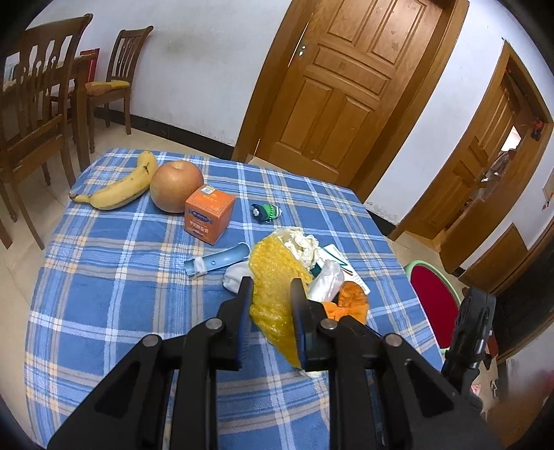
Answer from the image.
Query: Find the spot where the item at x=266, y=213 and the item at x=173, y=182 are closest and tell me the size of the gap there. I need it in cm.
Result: 7.9
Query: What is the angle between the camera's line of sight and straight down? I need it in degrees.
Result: 50
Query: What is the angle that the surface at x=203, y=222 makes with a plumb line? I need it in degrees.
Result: 2
